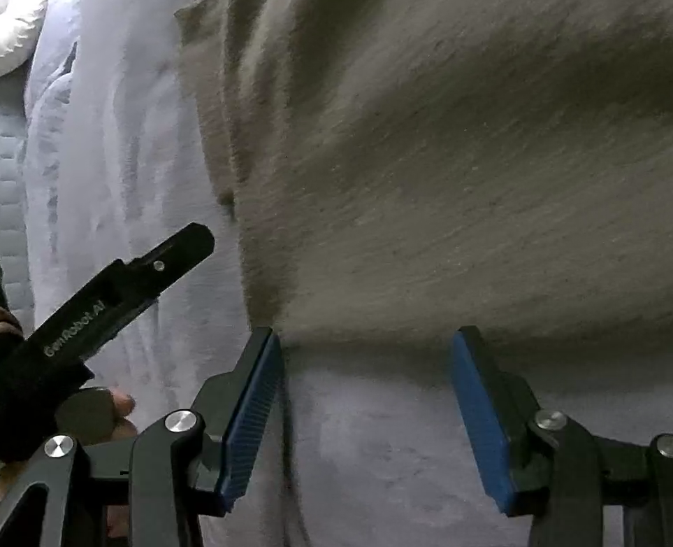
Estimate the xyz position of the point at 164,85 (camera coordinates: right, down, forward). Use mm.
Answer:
(-126, -132, 273)

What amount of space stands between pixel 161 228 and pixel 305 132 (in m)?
0.15

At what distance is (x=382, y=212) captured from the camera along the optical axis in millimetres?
163

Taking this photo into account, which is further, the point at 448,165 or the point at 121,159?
the point at 121,159

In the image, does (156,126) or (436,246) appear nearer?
(436,246)

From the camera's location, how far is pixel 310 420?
0.694 ft

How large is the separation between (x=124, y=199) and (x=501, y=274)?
0.31 meters

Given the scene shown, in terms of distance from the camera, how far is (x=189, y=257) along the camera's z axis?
0.19 m

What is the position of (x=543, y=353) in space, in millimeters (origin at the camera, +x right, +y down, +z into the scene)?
(65, 27, 125)

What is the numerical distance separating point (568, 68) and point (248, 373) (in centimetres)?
12.2

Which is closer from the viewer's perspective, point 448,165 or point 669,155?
point 669,155

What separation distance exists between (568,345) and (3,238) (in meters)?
1.27

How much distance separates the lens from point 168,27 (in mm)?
268

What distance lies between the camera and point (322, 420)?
0.20m

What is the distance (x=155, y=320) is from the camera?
0.31 meters

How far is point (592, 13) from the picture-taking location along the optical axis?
0.09 meters

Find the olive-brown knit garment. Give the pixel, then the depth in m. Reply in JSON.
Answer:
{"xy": [550, 68], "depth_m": 0.105}

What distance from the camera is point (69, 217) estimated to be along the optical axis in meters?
0.49
